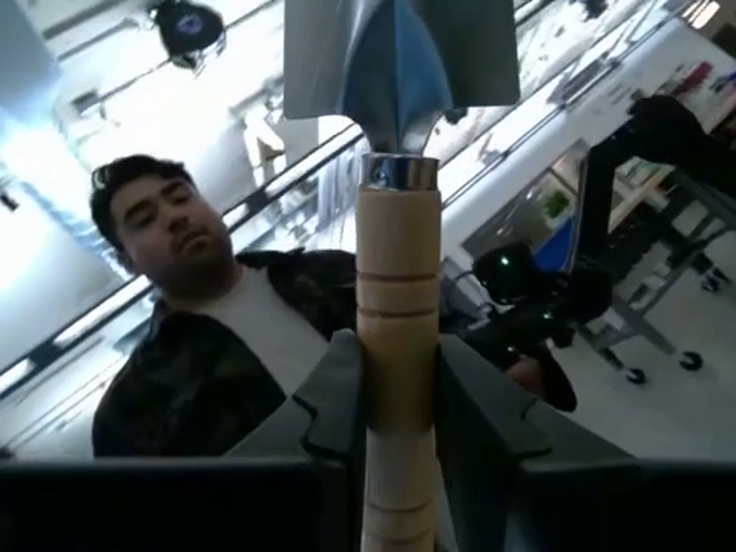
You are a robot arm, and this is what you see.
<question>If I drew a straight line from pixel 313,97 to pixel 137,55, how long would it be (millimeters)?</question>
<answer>About 2475 mm.</answer>
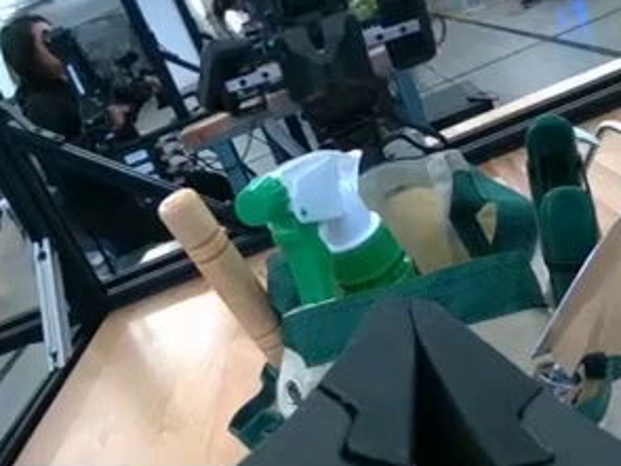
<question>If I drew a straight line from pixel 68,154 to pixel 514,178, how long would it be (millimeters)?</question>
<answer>About 472 mm.</answer>
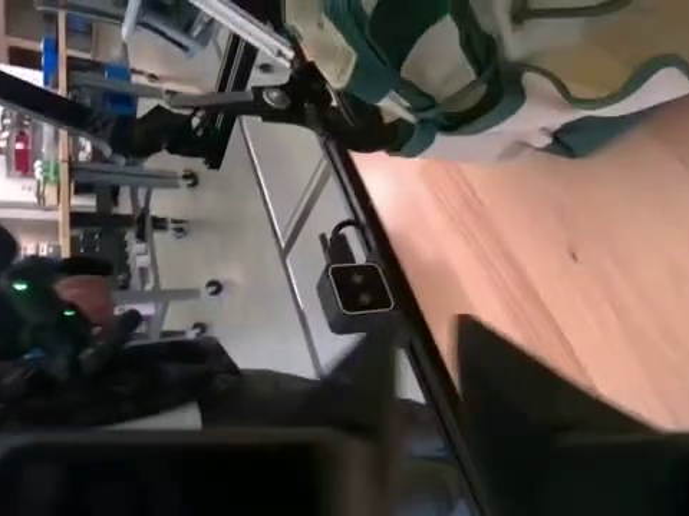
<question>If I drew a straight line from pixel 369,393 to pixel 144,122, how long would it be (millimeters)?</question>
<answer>About 717 mm.</answer>
